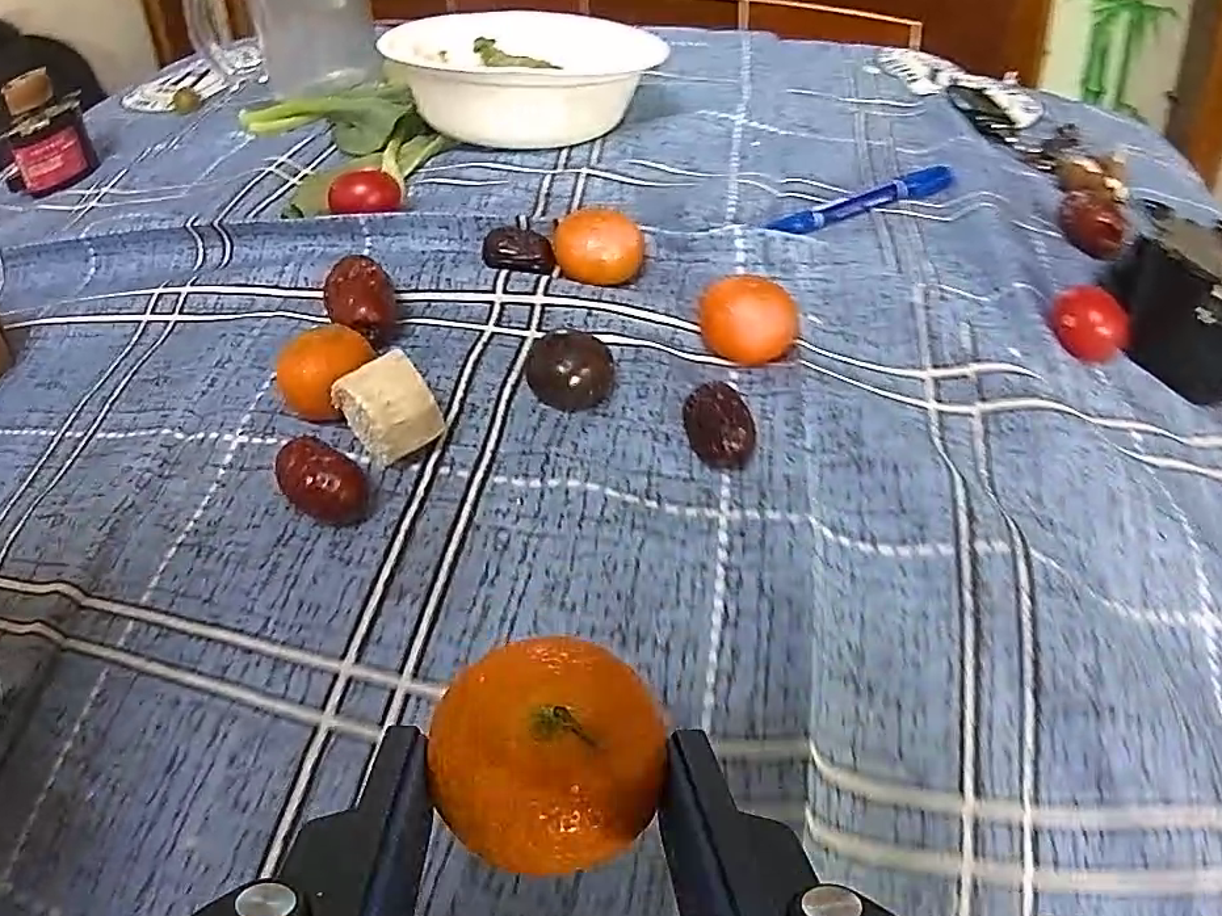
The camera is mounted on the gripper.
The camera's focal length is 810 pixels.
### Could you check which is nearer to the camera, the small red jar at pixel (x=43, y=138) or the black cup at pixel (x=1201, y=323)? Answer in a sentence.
Of the black cup at pixel (x=1201, y=323) and the small red jar at pixel (x=43, y=138), the one nearer the lens is the black cup.

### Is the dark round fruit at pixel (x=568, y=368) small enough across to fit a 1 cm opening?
No

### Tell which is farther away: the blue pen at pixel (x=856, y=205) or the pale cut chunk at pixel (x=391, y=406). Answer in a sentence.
Comparing how far the blue pen at pixel (x=856, y=205) and the pale cut chunk at pixel (x=391, y=406) are from the camera, the farther is the blue pen.

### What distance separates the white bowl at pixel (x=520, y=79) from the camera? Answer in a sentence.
The white bowl at pixel (x=520, y=79) appears at a camera distance of 33 cm.

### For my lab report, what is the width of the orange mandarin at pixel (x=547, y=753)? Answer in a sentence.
The orange mandarin at pixel (x=547, y=753) is approximately 3 cm in width.

